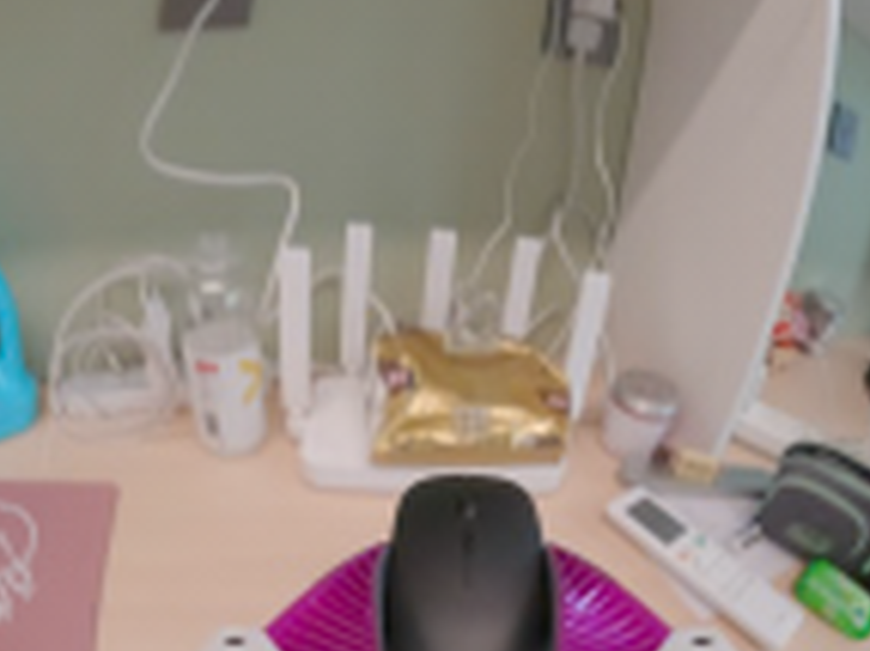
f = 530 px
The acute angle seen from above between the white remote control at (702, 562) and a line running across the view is 56°.
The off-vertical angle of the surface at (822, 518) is 2°.
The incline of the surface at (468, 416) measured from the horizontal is 54°.
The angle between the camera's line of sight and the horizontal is 26°.
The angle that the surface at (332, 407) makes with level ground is 2°.
